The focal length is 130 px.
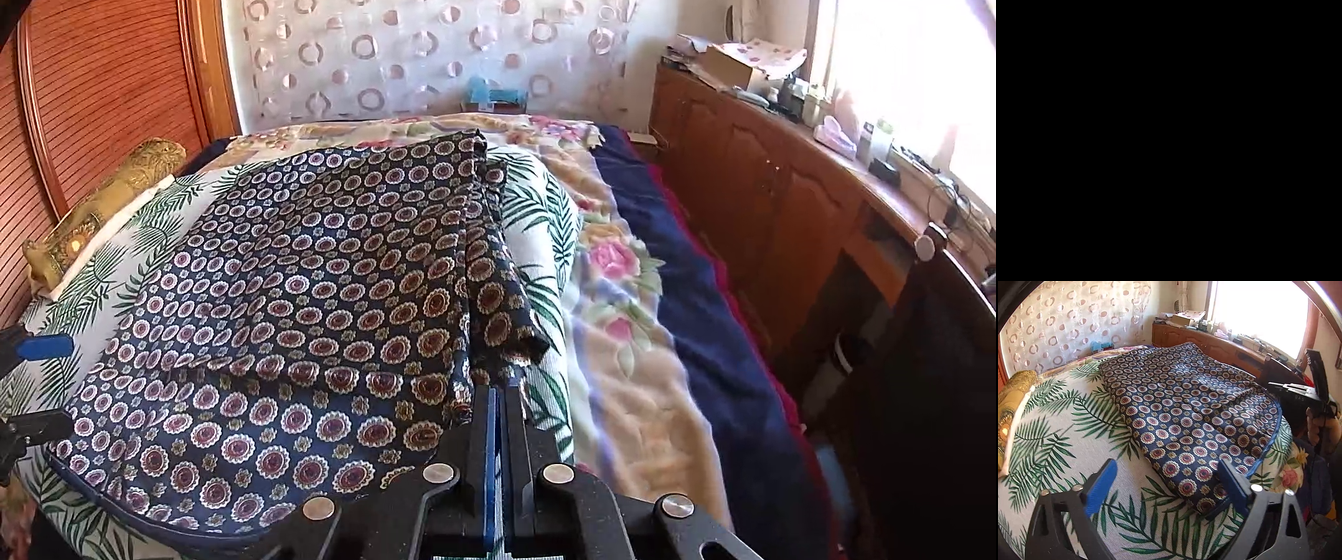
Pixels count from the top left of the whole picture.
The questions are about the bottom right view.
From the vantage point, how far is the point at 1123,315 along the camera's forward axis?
1.33 metres

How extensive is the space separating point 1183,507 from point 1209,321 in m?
2.04

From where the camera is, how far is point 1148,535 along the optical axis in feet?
0.29

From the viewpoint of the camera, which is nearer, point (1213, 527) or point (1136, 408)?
point (1213, 527)

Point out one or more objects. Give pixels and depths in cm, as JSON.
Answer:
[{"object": "palm-leaf sheet", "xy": [1062, 431], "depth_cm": 15.2}]

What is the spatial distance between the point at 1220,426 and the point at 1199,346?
151.0 centimetres

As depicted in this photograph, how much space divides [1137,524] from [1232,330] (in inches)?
71.29

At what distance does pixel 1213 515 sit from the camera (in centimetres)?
9.7

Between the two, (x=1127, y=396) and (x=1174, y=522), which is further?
(x=1127, y=396)

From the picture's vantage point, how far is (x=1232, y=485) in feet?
0.26

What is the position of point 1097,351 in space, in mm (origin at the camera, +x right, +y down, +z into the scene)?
(-921, -982, 1399)

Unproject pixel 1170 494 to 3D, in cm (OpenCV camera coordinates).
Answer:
(0.4, 6.9, 12.0)

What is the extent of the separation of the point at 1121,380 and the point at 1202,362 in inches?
8.01

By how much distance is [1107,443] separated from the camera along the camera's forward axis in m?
0.15

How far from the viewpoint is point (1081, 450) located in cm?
13.8

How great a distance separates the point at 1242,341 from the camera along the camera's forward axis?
114.6 cm

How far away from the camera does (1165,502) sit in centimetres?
11.3

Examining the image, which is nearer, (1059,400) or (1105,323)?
(1059,400)
